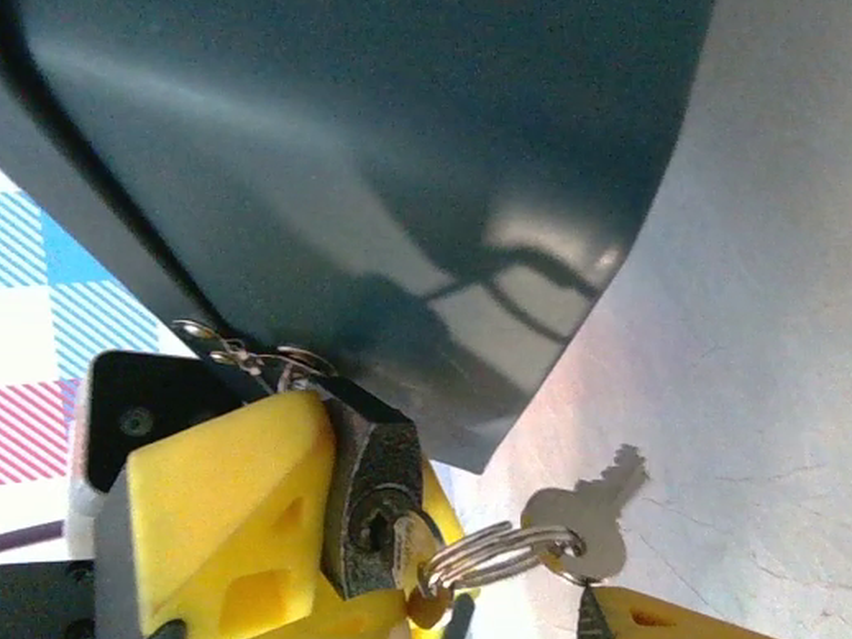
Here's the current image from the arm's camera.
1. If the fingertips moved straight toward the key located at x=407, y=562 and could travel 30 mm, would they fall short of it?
No.
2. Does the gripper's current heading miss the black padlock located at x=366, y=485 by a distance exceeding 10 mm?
Yes.
